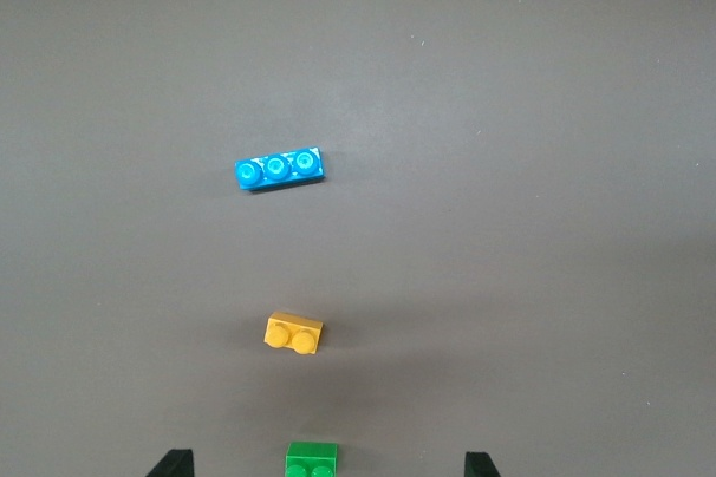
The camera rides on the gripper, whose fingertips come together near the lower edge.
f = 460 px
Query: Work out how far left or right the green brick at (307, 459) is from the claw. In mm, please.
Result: 56 mm to the left
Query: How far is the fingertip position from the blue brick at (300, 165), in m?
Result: around 0.386 m
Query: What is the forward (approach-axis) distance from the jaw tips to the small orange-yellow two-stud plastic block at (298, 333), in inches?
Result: around 14.4 in
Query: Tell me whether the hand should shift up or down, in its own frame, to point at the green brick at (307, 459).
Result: down
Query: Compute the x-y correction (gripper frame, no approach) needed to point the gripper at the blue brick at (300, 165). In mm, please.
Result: 55 mm to the left, 165 mm up
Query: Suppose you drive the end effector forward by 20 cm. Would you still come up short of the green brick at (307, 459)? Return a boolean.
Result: true
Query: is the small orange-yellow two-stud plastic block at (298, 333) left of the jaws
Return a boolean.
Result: true
